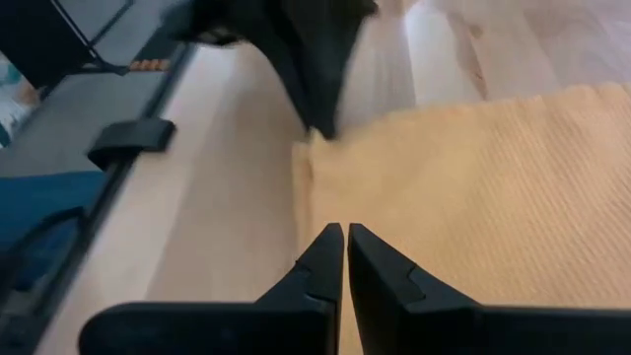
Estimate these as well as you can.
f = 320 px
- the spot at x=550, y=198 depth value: 15.9 cm.
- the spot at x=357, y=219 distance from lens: 16.7 cm.
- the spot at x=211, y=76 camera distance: 25.9 cm.
